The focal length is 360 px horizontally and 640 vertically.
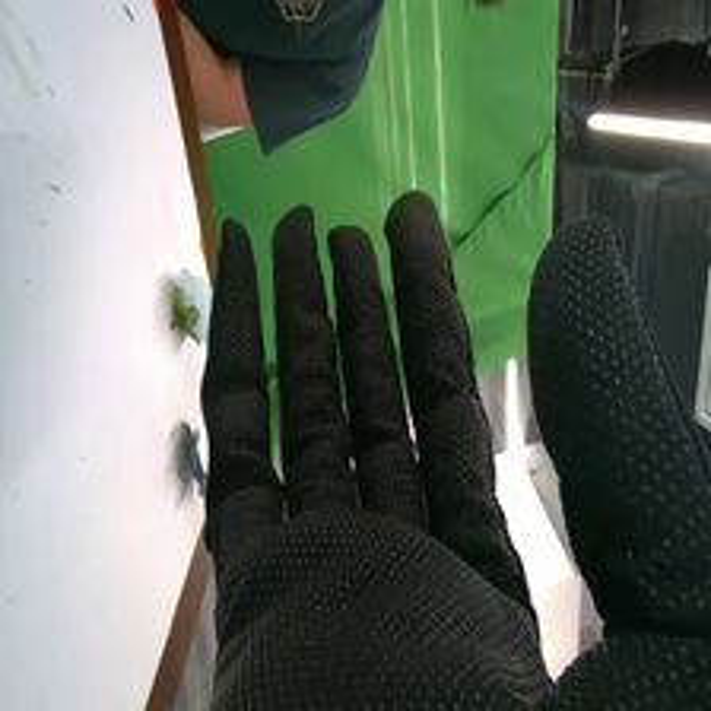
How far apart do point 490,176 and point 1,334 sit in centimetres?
149.3

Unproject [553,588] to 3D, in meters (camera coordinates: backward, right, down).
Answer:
(-2.654, 1.453, 0.988)

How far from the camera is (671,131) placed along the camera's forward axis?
2.065 metres

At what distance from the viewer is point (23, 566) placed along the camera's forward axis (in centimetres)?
18.6

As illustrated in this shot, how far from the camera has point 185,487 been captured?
34.8cm

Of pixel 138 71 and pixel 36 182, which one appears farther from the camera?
pixel 138 71

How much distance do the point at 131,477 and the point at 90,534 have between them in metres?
0.046

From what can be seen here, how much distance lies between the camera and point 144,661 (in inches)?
10.49

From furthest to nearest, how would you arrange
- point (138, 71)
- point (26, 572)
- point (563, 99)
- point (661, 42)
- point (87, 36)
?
1. point (563, 99)
2. point (661, 42)
3. point (138, 71)
4. point (87, 36)
5. point (26, 572)

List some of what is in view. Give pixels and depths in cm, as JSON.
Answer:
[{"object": "dark blue flower", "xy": [188, 458], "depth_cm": 35.5}]

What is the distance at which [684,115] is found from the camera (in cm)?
208.5

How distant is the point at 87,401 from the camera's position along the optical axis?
238 millimetres

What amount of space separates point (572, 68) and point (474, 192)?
185.9 centimetres

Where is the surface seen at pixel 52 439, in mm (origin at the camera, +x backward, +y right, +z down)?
(-210, -181, 29)

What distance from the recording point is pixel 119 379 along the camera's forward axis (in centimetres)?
27.0

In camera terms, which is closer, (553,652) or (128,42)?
(128,42)

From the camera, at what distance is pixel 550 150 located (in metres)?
1.435

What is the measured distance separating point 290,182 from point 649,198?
2.446 meters
